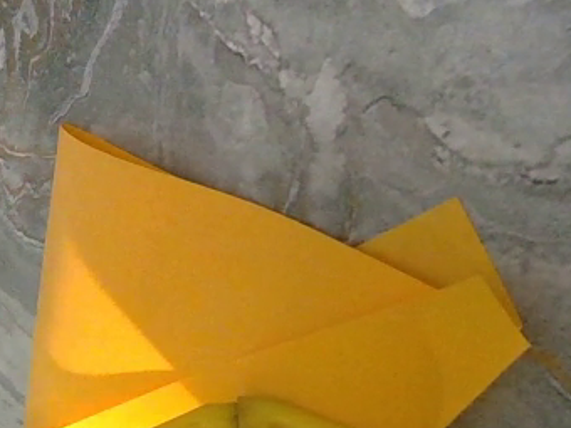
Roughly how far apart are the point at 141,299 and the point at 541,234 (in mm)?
61

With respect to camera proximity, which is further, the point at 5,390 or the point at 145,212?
the point at 5,390

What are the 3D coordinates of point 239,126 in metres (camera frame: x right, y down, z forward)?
(-0.007, -0.012, 0.092)

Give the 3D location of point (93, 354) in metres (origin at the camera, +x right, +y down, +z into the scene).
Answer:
(-0.033, 0.024, 0.111)

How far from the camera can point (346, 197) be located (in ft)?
0.272

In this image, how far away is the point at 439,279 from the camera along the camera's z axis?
0.077 m

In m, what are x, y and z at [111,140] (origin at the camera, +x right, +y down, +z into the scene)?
(-0.029, -0.012, 0.108)

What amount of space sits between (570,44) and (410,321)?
0.034 metres

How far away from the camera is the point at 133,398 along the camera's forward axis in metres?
0.107

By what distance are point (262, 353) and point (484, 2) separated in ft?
0.172

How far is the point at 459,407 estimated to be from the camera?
7.6cm

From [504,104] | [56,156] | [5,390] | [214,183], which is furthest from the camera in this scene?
[5,390]

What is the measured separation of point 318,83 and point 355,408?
4.1cm

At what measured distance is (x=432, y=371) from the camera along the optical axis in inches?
3.04

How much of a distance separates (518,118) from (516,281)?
0.017m

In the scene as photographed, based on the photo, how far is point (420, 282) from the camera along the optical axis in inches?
3.06

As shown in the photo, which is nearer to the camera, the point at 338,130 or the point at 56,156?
the point at 338,130

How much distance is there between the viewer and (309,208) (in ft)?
0.284

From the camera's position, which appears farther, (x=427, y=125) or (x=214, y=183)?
(x=214, y=183)

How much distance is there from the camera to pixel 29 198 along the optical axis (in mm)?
126

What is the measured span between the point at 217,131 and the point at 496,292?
44 mm

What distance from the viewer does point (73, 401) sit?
11.6 centimetres

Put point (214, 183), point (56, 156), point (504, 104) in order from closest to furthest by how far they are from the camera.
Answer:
point (504, 104) → point (214, 183) → point (56, 156)
